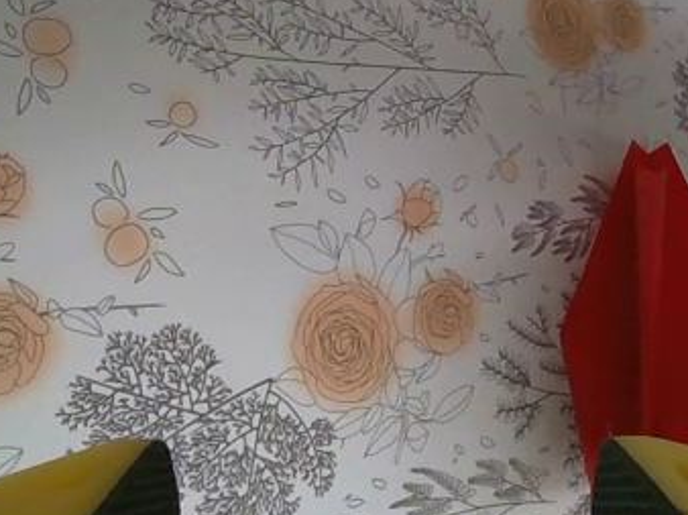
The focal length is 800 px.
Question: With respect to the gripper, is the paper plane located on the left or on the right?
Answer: right

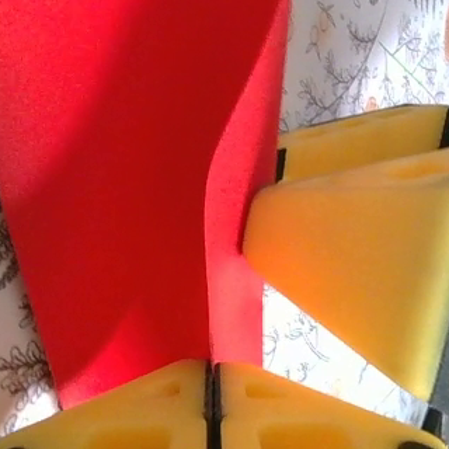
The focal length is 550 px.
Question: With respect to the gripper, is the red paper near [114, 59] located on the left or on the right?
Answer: left

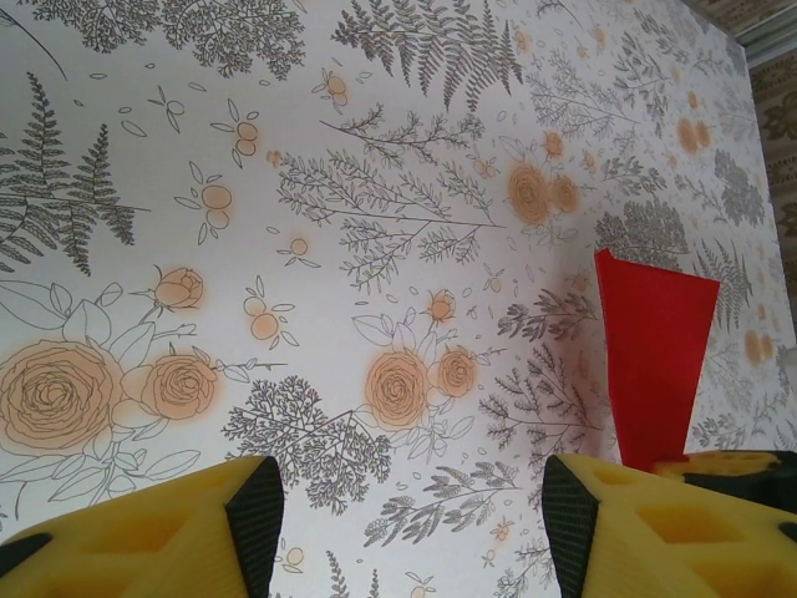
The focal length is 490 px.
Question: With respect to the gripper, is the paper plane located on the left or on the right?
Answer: right

